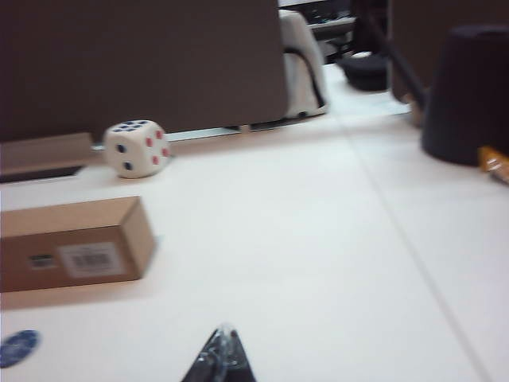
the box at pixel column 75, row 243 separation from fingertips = 32 centimetres.
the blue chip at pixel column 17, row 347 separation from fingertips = 32 centimetres.
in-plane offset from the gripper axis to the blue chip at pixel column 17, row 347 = 21 centimetres left; 20 centimetres down.
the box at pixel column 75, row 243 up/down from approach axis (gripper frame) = 15 centimetres down.
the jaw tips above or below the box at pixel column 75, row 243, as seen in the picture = Below.
